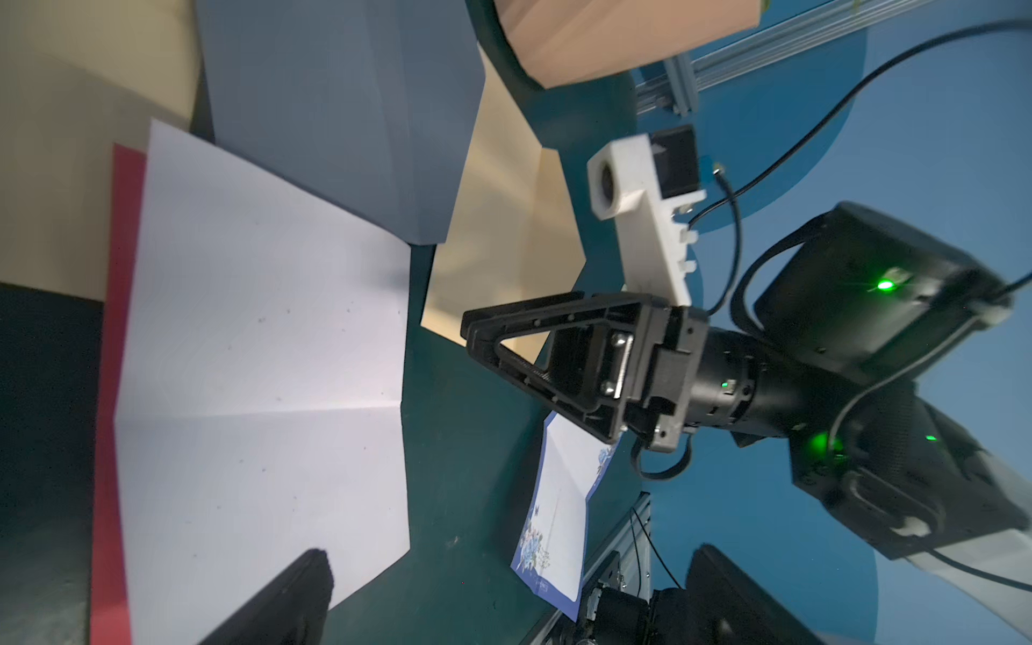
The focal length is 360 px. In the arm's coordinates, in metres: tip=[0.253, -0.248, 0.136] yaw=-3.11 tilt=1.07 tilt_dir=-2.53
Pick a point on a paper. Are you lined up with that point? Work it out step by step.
Paper: pixel (259, 410)
Where the gripper would land, going straight down: (281, 472)
Error right in the image ~ -0.010 m
Error up in the image ~ 0.027 m
Image right, in the arm's axes = (cos(yaw), sin(yaw)) = (cos(-3.11), sin(-3.11)) = (-1.000, -0.032)
Image up, in the arm's axes = (-sin(yaw), cos(yaw)) = (0.032, -1.000)
Move = error right * image right + error up * image up = -0.010 * (-1.000, -0.032) + 0.027 * (0.032, -1.000) = (0.011, -0.027) m
New position = tip + move = (0.253, -0.248) + (0.011, -0.027) = (0.264, -0.275) m
Distance to move = sqrt(0.011**2 + (-0.027)**2) = 0.029 m
Lined up (within 0.02 m)? 0.029 >= 0.02, so no
